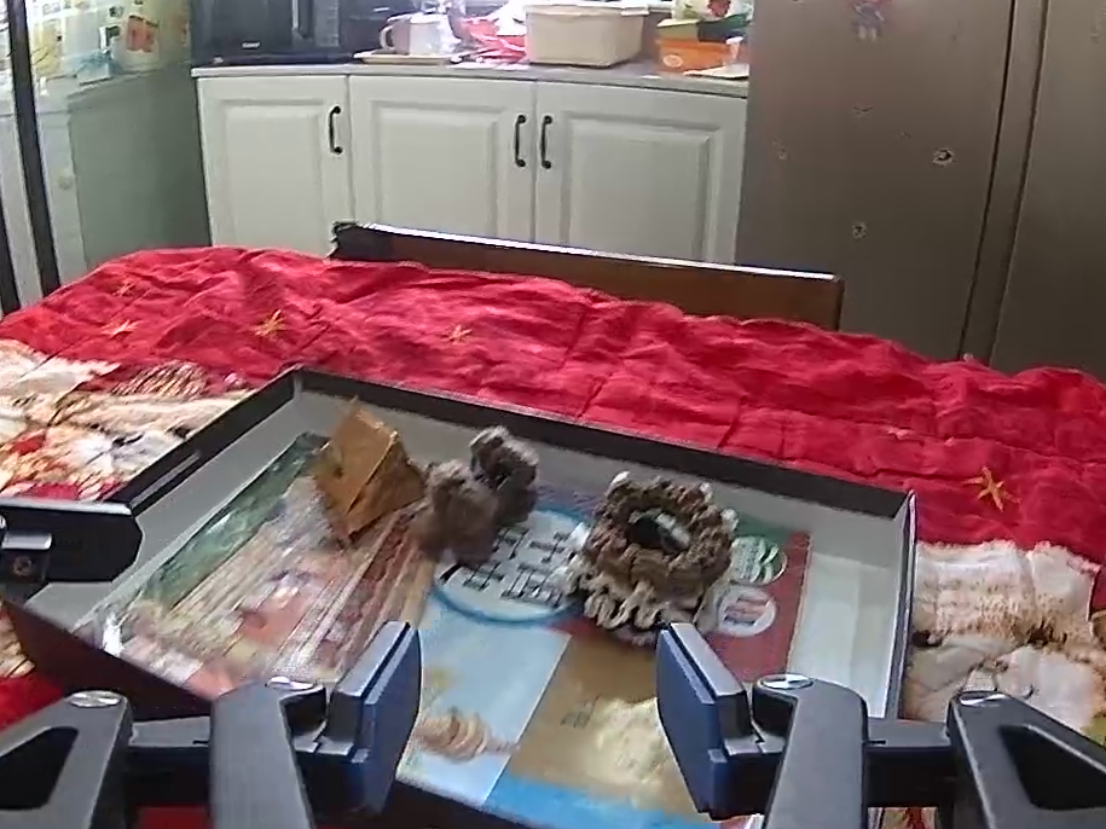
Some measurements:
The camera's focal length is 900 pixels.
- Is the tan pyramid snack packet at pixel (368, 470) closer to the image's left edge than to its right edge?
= yes
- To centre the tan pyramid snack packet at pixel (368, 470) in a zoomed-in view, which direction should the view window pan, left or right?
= left
